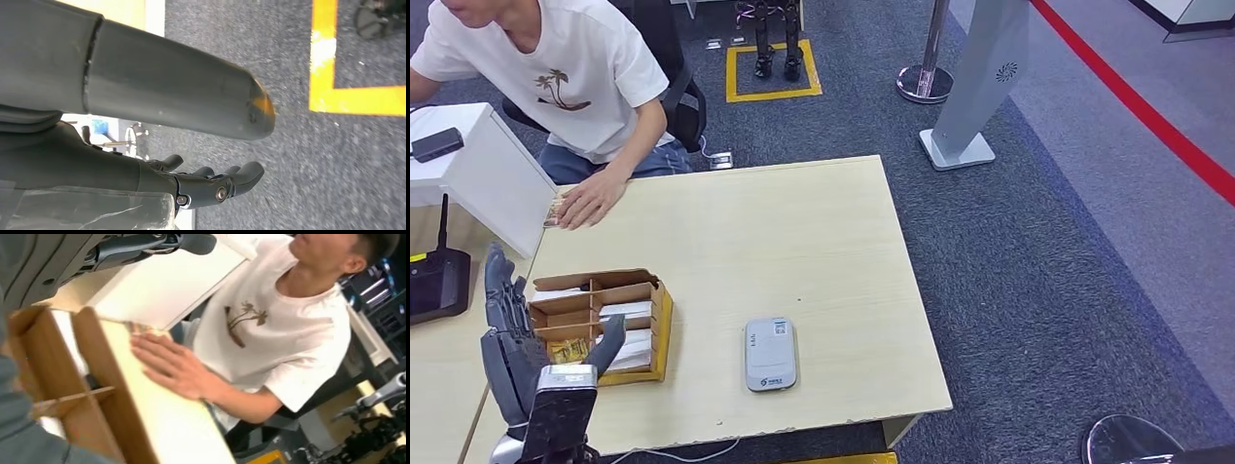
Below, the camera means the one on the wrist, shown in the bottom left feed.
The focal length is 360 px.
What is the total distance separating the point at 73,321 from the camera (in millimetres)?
353

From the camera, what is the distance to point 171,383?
590mm

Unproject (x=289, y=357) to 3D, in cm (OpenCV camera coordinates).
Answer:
(19.6, 2.0, 79.6)

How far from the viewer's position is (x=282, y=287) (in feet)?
2.620

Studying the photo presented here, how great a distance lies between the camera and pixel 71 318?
355 mm

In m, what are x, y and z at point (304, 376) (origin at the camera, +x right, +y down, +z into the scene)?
(0.222, 0.059, 0.763)

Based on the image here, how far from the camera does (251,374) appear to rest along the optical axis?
0.845 m

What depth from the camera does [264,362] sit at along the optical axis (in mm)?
826

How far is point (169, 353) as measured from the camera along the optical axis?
1.944ft

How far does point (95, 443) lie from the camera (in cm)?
30.4

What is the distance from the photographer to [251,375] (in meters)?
0.846
